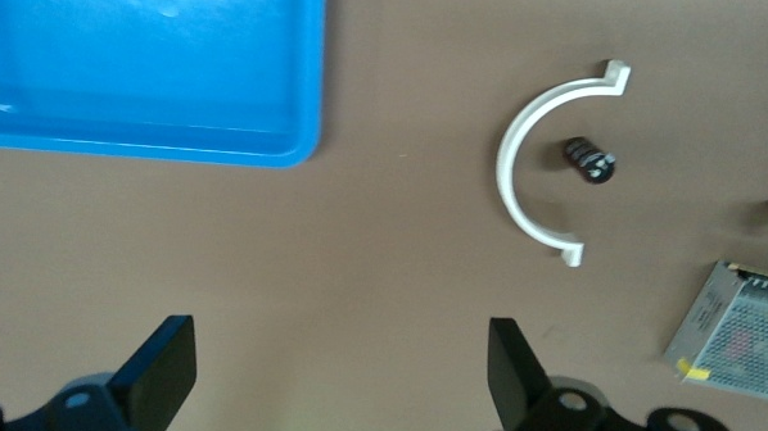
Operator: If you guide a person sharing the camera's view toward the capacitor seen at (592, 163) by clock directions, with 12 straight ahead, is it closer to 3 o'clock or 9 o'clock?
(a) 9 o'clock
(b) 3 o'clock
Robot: b
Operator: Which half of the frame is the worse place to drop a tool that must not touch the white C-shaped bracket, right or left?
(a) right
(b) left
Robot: a
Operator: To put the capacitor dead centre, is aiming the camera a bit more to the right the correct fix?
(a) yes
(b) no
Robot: a
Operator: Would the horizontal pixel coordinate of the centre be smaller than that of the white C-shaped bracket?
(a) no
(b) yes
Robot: b
